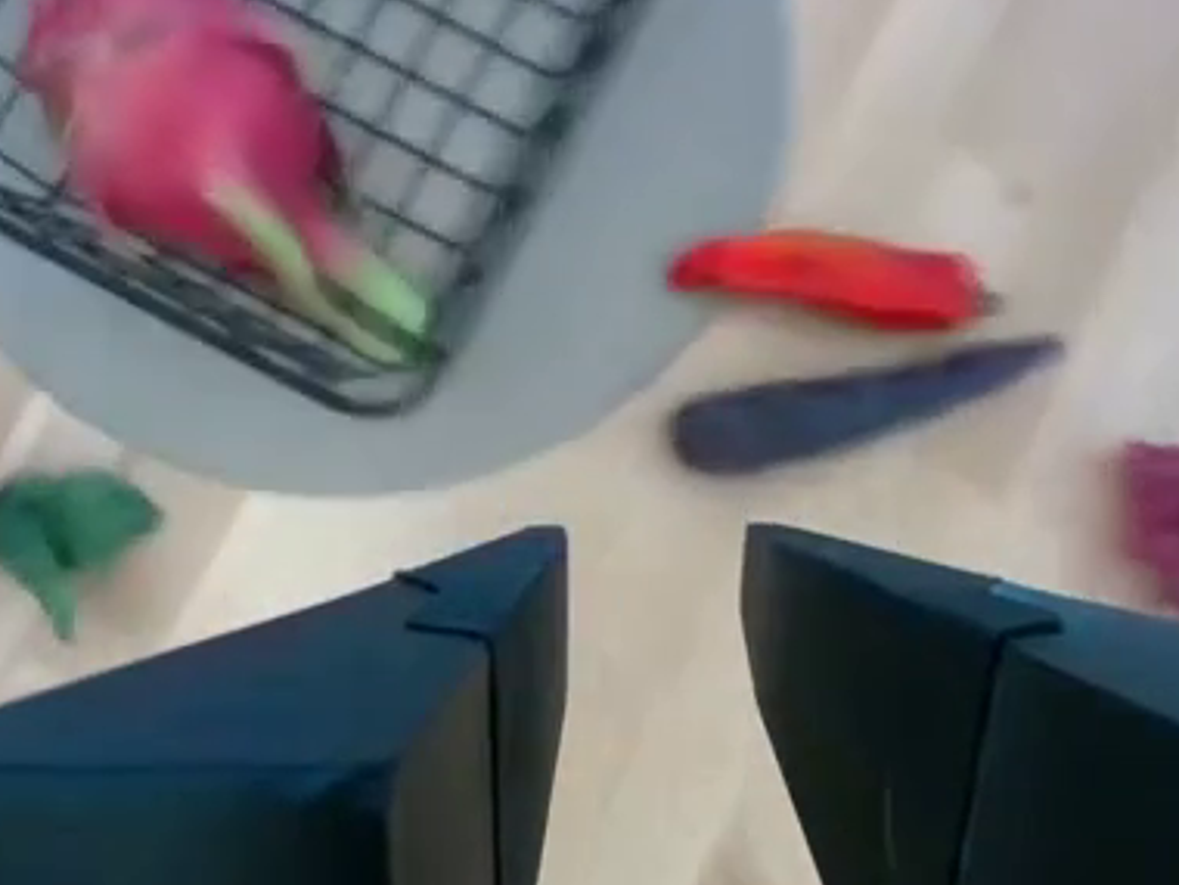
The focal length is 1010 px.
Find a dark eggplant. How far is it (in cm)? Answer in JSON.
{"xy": [774, 423], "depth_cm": 39.5}
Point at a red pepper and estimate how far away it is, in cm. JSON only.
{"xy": [882, 284], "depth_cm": 40.8}
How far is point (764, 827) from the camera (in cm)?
41.2
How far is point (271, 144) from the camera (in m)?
0.341
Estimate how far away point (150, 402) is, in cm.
40.5
